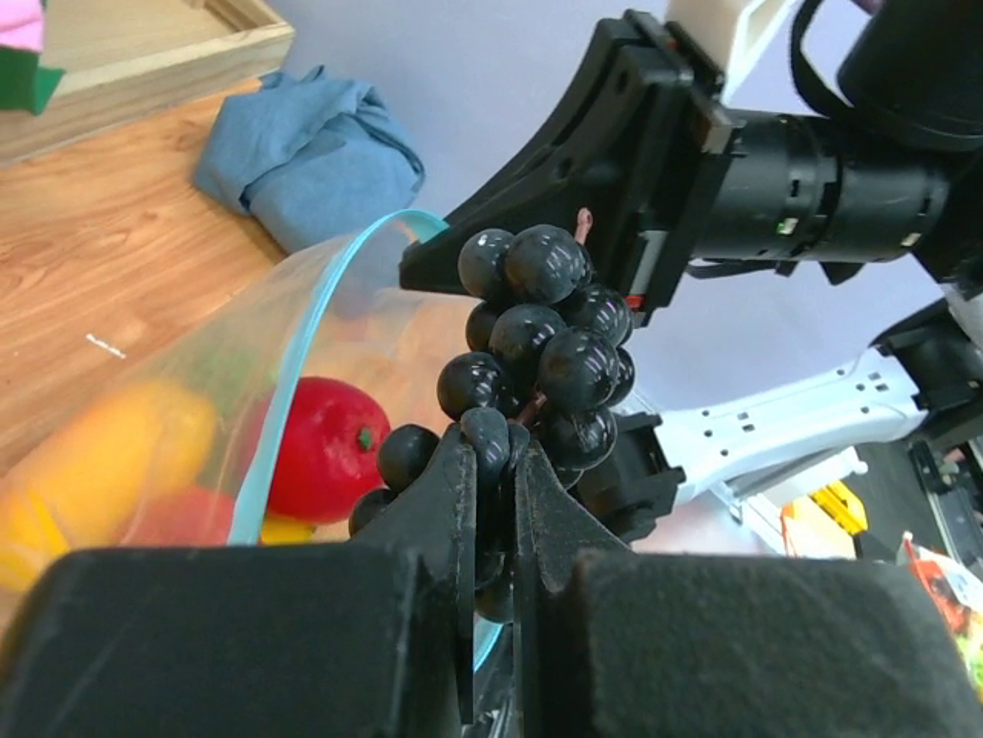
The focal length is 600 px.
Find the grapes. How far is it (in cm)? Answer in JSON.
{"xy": [536, 346], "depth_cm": 14.7}
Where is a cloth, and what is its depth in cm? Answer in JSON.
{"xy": [315, 154], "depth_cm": 53.2}
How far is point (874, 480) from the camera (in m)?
2.381
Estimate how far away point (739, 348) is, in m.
0.723
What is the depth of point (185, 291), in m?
0.455
